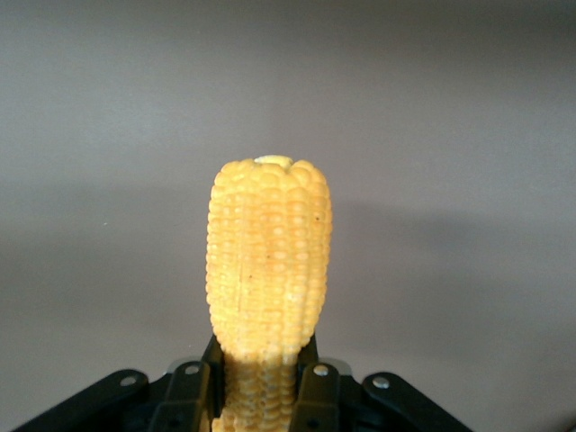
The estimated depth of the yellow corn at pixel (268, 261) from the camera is 4.9in.
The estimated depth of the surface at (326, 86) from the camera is 14.4in.
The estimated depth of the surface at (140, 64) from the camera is 14.5in.
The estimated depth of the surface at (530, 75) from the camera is 14.1in.
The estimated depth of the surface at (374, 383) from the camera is 4.2in.
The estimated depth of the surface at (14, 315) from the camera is 16.4in.
